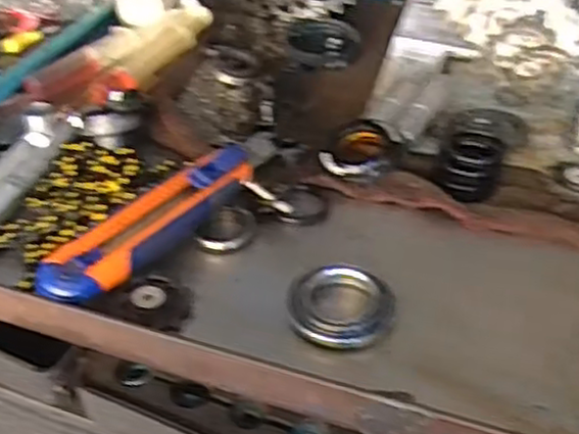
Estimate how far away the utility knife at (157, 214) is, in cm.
39.3
